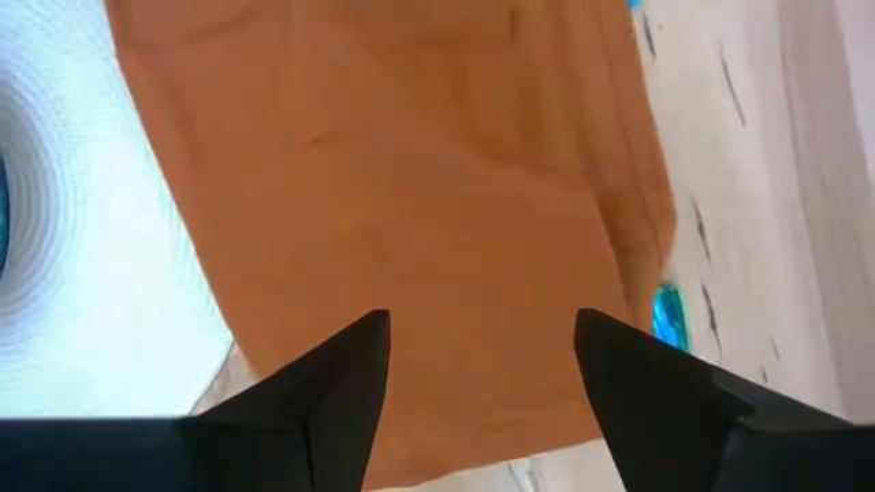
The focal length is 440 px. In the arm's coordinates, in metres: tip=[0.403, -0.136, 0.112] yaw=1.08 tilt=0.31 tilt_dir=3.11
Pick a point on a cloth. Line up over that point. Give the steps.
Cloth: pixel (405, 144)
Going straight down, the gripper lands at: (492, 268)
Error right in the image ≈ -0.043 m
Error up in the image ≈ 0.060 m
Image right, in the arm's axes = (cos(yaw), sin(yaw)) = (cos(1.08), sin(1.08)) = (0.471, 0.882)
Image up, in the arm's axes = (-sin(yaw), cos(yaw)) = (-0.882, 0.471)
Move = error right · image right + error up · image up = -0.043 · (0.471, 0.882) + 0.060 · (-0.882, 0.471) = (-0.073, -0.010) m
New position = tip + move = (0.403, -0.136) + (-0.073, -0.010) = (0.330, -0.146) m
Distance to move = √((-0.073)² + (-0.010)²) = 0.074 m
Lined up to begin with (within 0.02 m)? 0.074 ≥ 0.02, so no
